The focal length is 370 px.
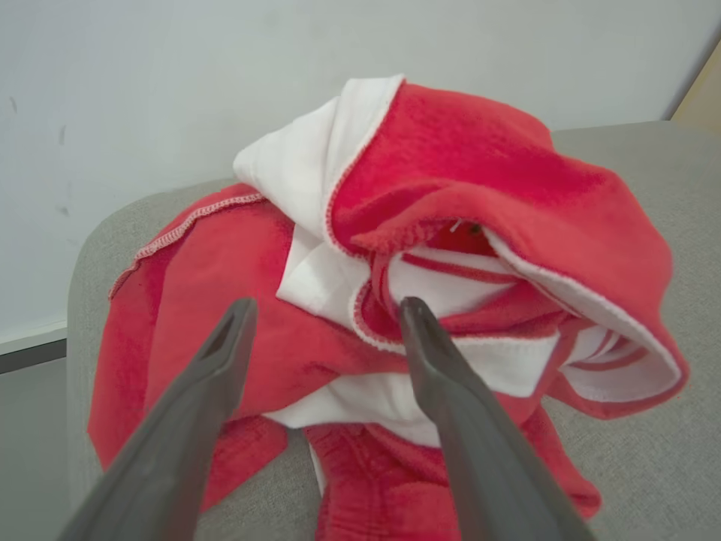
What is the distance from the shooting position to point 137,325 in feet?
0.533

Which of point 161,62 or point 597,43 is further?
point 597,43

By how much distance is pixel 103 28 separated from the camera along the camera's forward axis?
34.2cm

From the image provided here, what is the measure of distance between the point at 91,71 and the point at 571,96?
2.271 ft

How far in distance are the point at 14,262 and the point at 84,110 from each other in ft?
0.754

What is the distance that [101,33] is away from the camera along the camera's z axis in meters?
0.344

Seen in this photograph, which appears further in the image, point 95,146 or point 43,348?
point 43,348

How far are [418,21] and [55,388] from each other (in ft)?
2.247

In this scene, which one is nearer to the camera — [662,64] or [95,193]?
[95,193]

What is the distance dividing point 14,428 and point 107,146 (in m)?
0.387

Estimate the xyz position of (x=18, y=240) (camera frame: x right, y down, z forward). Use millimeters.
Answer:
(-427, -39, 424)

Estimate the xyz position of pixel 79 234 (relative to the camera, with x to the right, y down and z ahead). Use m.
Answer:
(-0.365, -0.048, 0.452)

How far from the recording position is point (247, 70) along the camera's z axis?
1.379 feet

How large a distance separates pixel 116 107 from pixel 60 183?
0.117 metres

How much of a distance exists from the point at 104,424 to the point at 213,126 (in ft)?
1.296

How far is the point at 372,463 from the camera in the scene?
122 millimetres

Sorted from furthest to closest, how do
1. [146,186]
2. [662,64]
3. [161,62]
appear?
[662,64] → [146,186] → [161,62]

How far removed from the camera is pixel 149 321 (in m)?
0.164

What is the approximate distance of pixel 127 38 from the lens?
1.166 feet

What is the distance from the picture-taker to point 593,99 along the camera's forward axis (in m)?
0.665

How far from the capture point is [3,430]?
421mm

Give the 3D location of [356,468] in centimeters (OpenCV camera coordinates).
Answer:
(-0.1, 6.9, 12.2)

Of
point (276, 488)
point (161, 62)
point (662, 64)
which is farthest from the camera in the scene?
point (662, 64)
